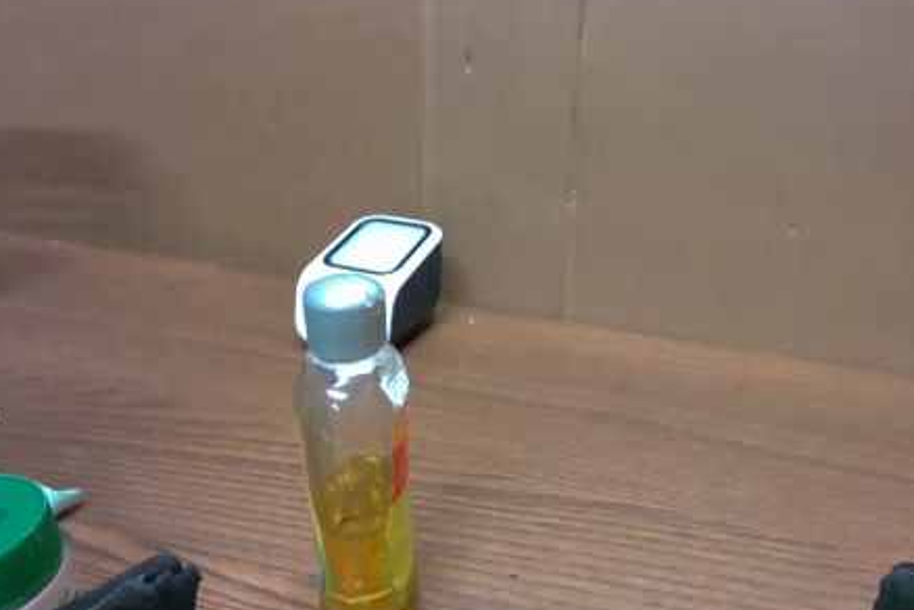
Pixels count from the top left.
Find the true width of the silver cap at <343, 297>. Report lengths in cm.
2.9 centimeters
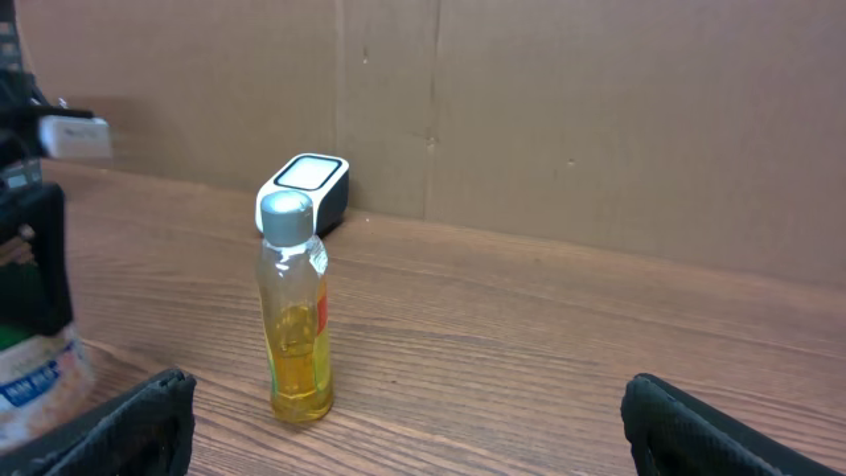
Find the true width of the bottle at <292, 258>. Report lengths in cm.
4.0 centimeters
